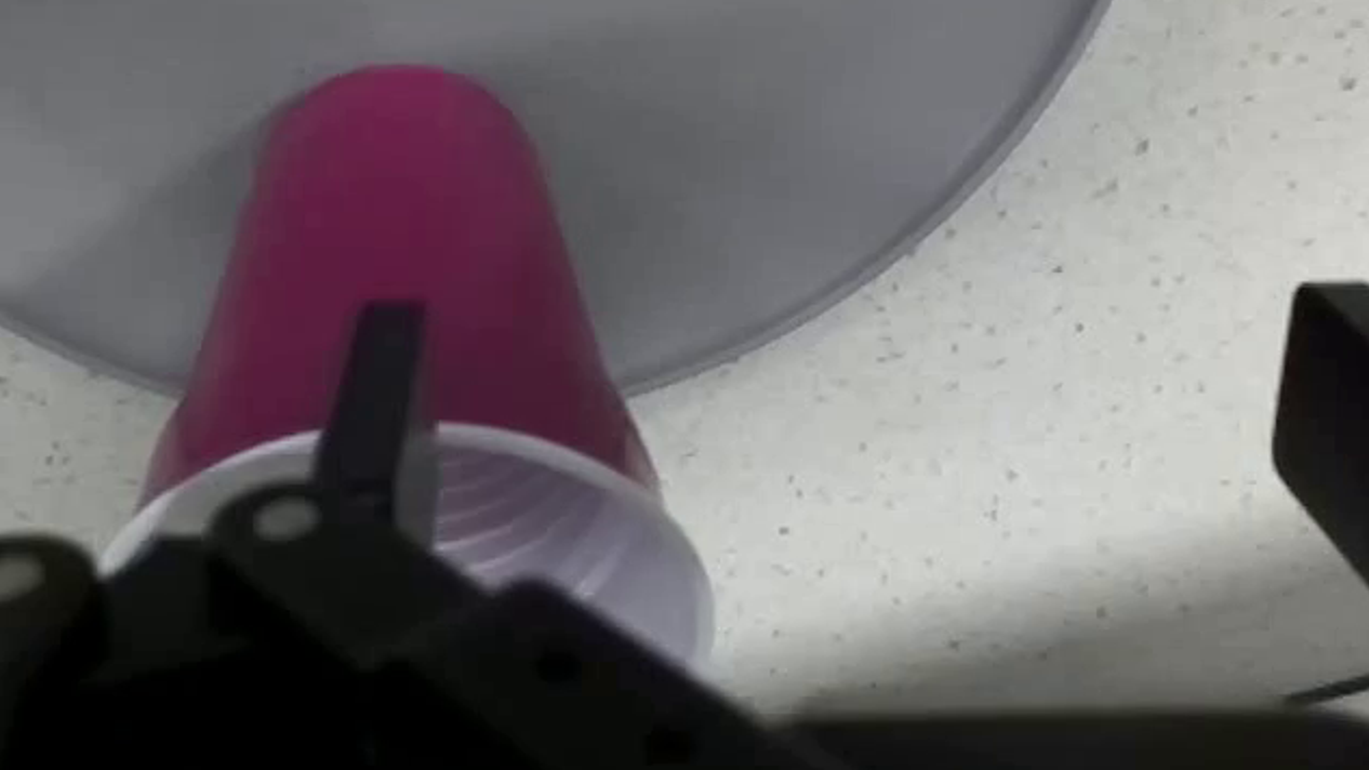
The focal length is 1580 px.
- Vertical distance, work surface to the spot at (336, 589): 20.5 centimetres.
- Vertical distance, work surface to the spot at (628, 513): 12.1 centimetres.
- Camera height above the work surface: 27.6 centimetres.
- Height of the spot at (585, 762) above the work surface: 22.6 centimetres.
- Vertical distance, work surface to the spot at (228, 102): 0.0 centimetres.
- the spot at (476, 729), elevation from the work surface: 22.1 centimetres.
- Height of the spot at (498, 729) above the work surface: 22.2 centimetres.
